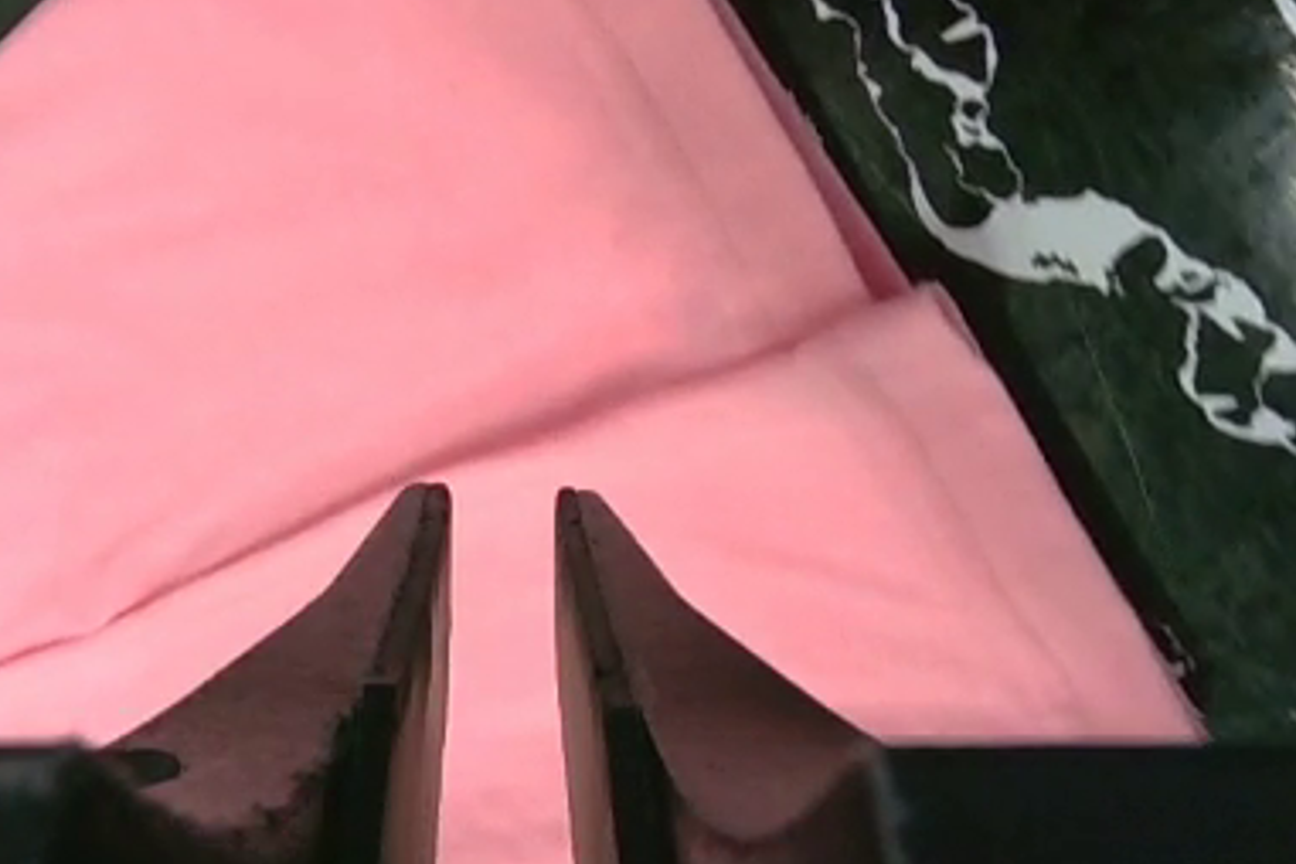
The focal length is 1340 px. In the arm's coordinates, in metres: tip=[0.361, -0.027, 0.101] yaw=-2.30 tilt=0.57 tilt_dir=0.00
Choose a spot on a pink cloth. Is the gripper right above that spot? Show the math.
Pink cloth: pixel (389, 171)
Going straight down, the gripper lands at: (704, 252)
Error right in the picture ≈ -0.057 m
Error up in the picture ≈ 0.007 m
Picture right, in the arm's axes = (cos(yaw), sin(yaw)) = (cos(-2.30), sin(-2.30)) = (-0.666, -0.746)
Picture up, in the arm's axes = (-sin(yaw), cos(yaw)) = (0.746, -0.666)
Move = error right × picture right + error up × picture up = -0.057 × (-0.666, -0.746) + 0.007 × (0.746, -0.666) = (0.043, 0.038) m
Target = tip + move = (0.361, -0.027) + (0.043, 0.038) = (0.404, 0.011) m
Length of the move = √(0.043² + 0.038²) = 0.057 m
Lined up (within 0.02 m)? 0.057 ≥ 0.02, so no
